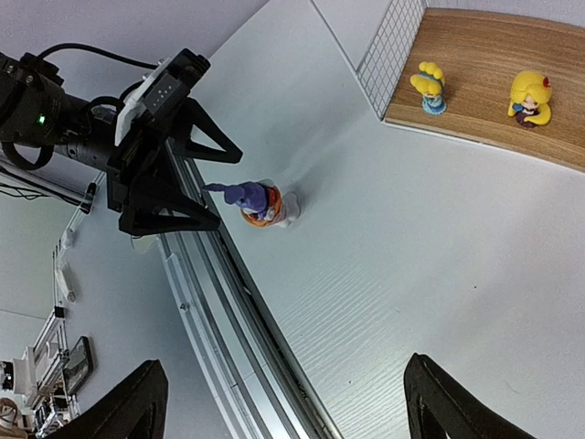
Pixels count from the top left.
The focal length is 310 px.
| pixel x=159, y=14 camera depth (m) | 0.490 |
| pixel x=301, y=282 distance to camera (m) | 0.317 |
| pixel x=252, y=319 distance to camera (m) | 0.330 |
| pixel x=357, y=132 range from camera (m) | 0.335 |
| pixel x=534, y=173 distance from viewpoint (m) | 0.217 |
| pixel x=38, y=397 or pixel x=509, y=123 in front | pixel x=509, y=123 |
| pixel x=252, y=319 to pixel x=534, y=173 dist (m) | 0.318 |
| line length pixel x=357, y=132 to pixel x=301, y=282 (m) | 0.174 |
